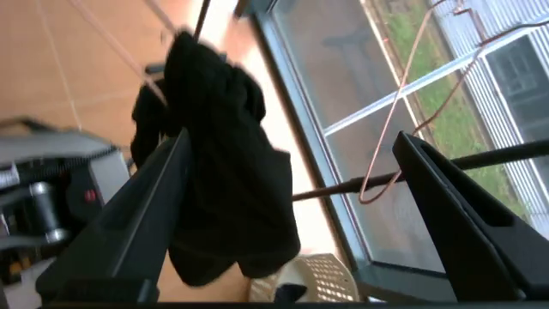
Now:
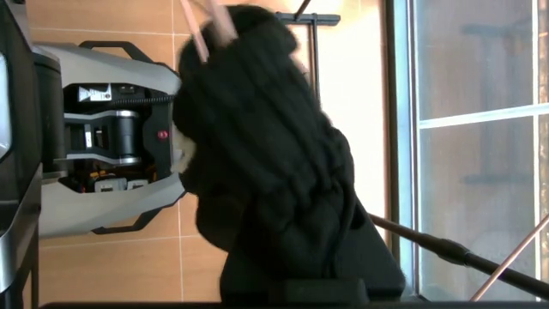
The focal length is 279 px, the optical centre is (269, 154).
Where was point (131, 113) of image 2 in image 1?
[47, 188]
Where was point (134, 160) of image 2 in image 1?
[62, 233]
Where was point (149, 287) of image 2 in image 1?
out of view
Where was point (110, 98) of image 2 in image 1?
[18, 180]
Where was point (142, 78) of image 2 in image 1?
[52, 147]
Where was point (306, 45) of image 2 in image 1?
hidden
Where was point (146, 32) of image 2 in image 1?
[39, 107]
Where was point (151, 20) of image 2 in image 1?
[42, 94]
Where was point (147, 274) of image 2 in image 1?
out of view
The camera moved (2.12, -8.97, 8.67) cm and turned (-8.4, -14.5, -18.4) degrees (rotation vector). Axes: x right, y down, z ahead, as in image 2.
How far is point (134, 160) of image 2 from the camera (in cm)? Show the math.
In image 1: (62, 233)
Lens distortion: small
With the camera's turn undone = (62, 233) rotated by (8.4, 14.5, 18.4) degrees = (151, 135)
Shift in y = 135 - 160 = -25 px
Pixels from centre = 135 - 154 = -19 px
Depth = (focal length × move down - pixels from centre × move ahead) / shift = (279 × (-8.97) - (-19) × 8.67) / (-25) = (-2502.63 - (-164.73)) / (-25) = -2337.9 / (-25) = 93.5 cm
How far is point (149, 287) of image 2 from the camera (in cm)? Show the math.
In image 1: out of view, so can't triangulate
Depth by eye ≈ 124.0 cm
